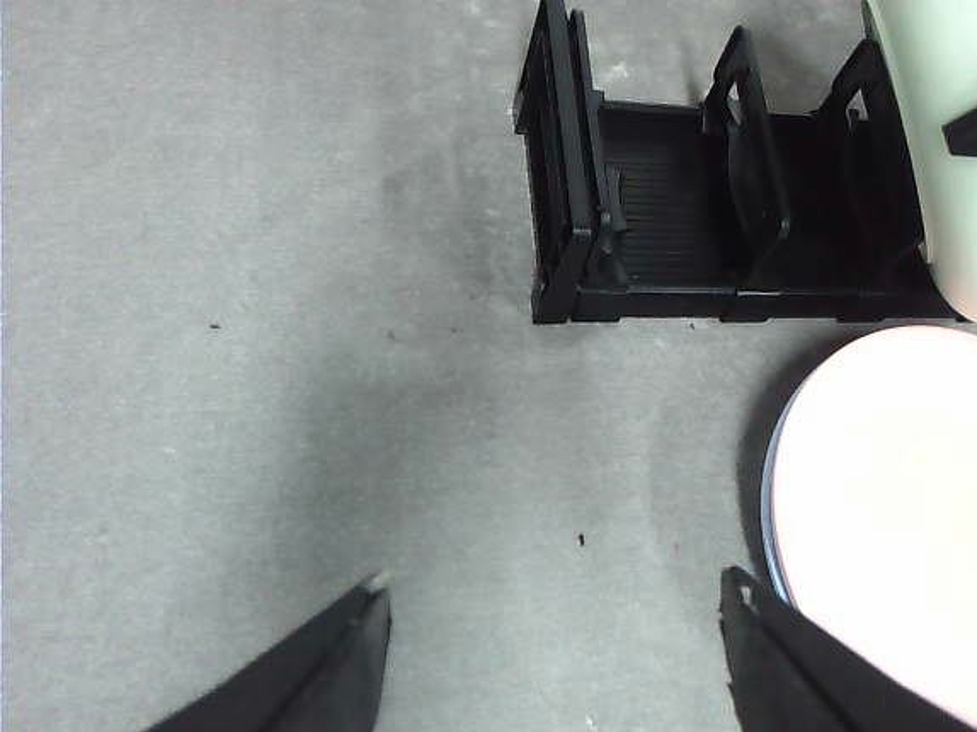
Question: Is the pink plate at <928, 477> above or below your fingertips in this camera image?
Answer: above

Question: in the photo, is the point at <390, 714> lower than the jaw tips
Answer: yes

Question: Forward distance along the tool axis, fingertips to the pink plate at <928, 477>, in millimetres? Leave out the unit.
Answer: 234

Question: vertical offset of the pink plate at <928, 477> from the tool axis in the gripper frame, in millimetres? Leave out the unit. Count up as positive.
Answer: -91

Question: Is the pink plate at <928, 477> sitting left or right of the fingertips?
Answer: right

